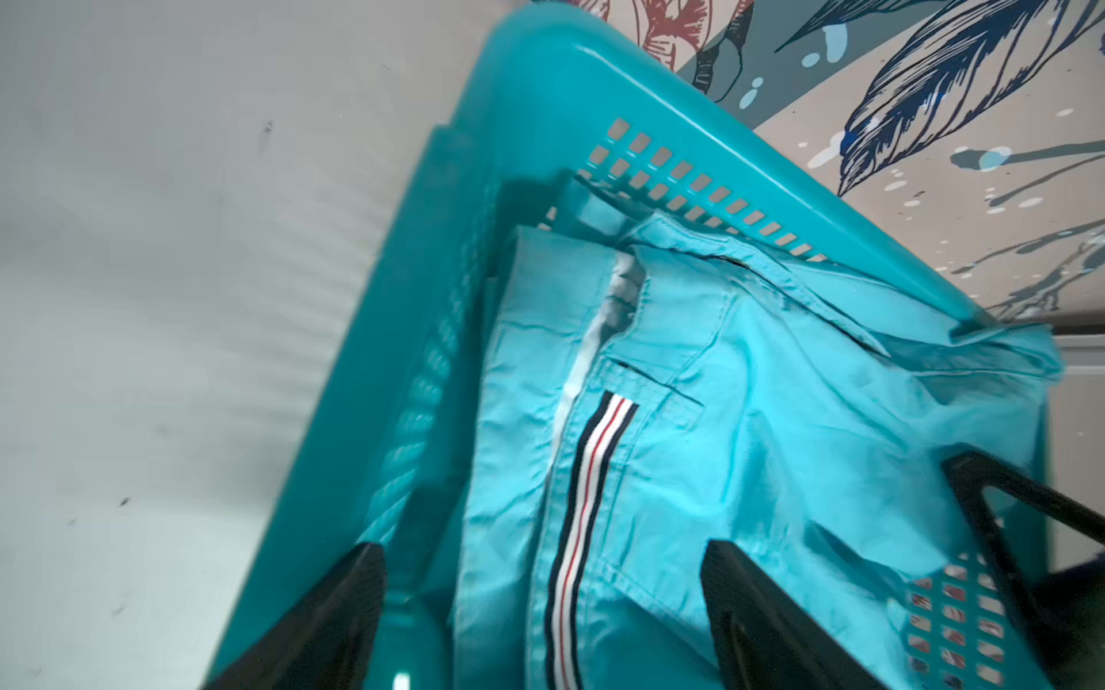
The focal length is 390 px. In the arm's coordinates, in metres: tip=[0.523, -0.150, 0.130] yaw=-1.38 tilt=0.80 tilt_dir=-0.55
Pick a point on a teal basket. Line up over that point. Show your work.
Teal basket: at (570, 106)
Spot straight below the gripper: (468, 504)
Offset right in the image ≈ 0.027 m
Offset up in the image ≈ 0.134 m
Image right, in the arm's axes = (cos(yaw), sin(yaw)) = (cos(-1.38), sin(-1.38)) = (0.190, -0.982)
Image up, in the arm's axes = (-sin(yaw), cos(yaw)) = (0.982, 0.190)
Move = offset right * image right + offset up * image up = 0.027 * (0.190, -0.982) + 0.134 * (0.982, 0.190) = (0.137, -0.001) m
New position = tip + move = (0.523, -0.150) + (0.137, -0.001) = (0.660, -0.151) m
Distance to move = sqrt(0.137^2 + (-0.001)^2) = 0.137 m
Lined up before moving (within 0.02 m)? 0.137 >= 0.02, so no
